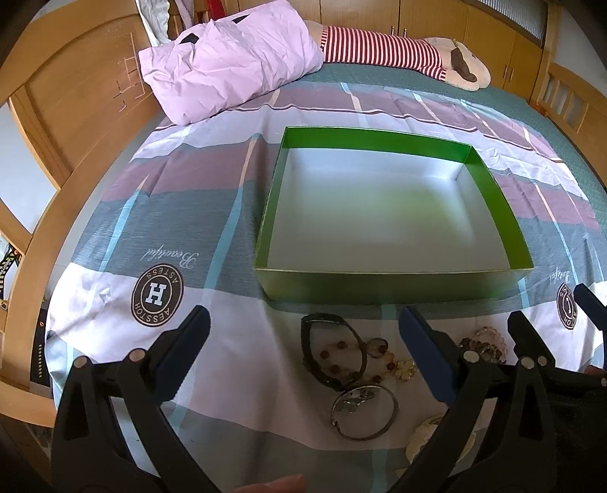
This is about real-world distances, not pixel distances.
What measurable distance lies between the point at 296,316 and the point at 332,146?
0.221 m

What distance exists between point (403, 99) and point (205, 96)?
500 mm

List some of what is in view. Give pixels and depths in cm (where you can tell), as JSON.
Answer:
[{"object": "green box", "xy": [387, 290], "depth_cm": 18.8}, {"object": "black watch", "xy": [323, 353], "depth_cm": 19.8}, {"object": "brown bead bracelet", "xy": [364, 355]}, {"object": "thin metal bangle", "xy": [364, 415]}]

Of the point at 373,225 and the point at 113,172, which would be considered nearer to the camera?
the point at 373,225

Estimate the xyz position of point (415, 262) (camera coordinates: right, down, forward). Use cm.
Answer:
(12.7, 2.3, 24.3)

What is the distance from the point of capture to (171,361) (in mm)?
67

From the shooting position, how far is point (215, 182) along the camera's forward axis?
33.5cm

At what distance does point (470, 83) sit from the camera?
1.936ft

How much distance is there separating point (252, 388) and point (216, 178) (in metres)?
0.300

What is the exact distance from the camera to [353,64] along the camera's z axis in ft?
2.351

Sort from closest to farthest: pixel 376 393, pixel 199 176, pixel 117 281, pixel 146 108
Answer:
1. pixel 376 393
2. pixel 117 281
3. pixel 199 176
4. pixel 146 108

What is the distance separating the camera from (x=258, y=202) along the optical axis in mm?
298

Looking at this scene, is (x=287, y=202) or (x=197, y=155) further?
(x=197, y=155)

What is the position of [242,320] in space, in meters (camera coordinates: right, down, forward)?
(-0.061, 0.079, 0.218)

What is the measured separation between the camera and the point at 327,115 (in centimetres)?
44.0

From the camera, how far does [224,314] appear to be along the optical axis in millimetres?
221

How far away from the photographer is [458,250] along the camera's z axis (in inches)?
9.69

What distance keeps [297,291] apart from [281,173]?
5.36 inches
